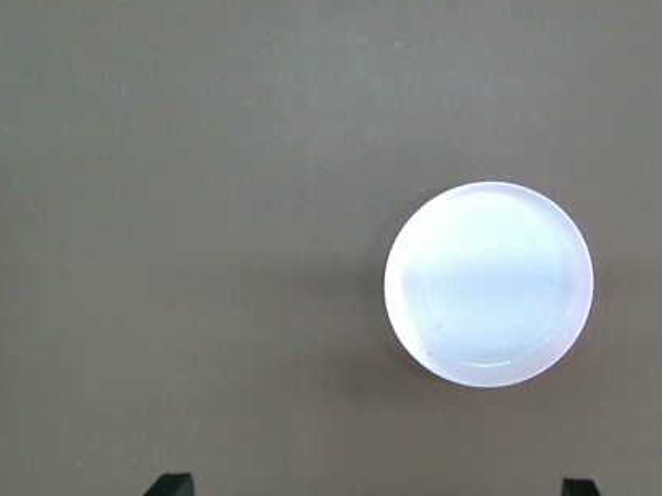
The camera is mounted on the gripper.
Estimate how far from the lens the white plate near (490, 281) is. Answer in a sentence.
The white plate near (490, 281) sits 0.569 meters from the camera.
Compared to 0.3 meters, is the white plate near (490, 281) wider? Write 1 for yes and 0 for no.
0
